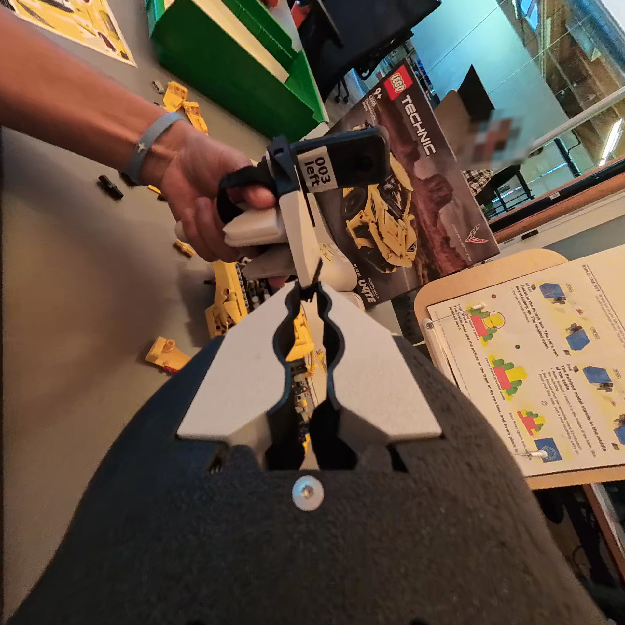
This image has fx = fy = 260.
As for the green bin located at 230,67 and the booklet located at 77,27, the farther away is the green bin.
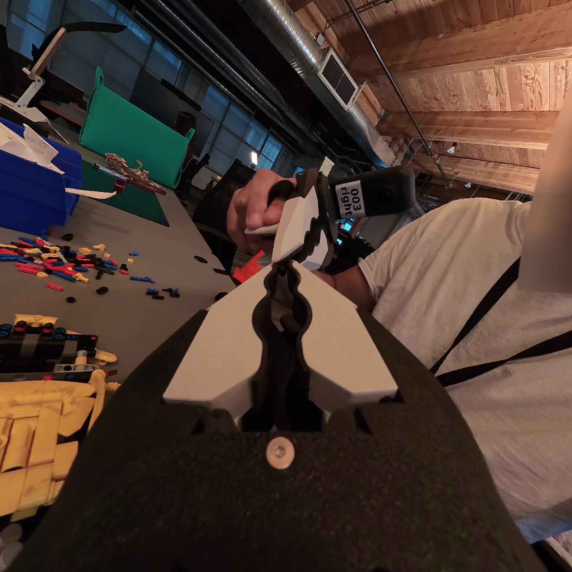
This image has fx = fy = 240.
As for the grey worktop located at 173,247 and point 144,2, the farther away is point 144,2.
